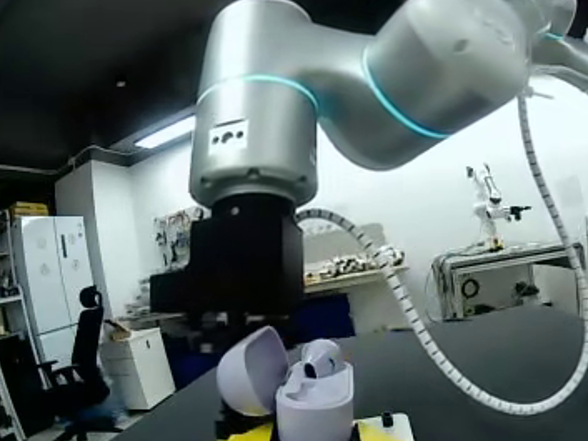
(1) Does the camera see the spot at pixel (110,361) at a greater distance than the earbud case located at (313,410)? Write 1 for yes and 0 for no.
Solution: 1
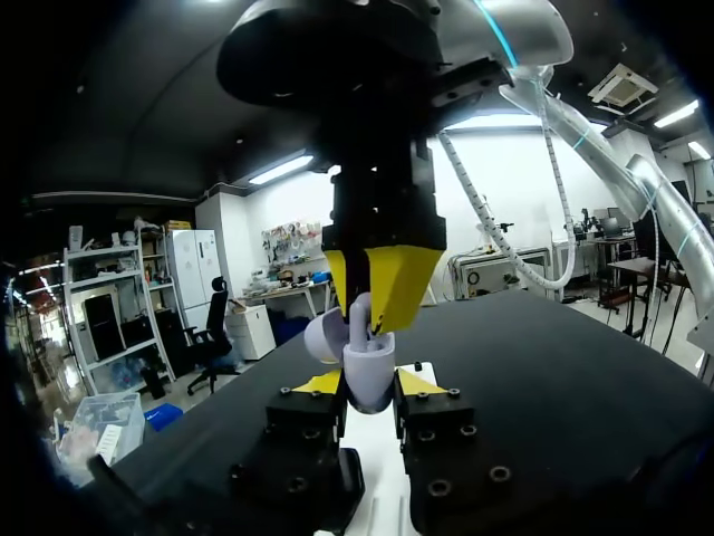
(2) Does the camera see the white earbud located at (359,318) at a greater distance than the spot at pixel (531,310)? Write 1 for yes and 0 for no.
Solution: 0
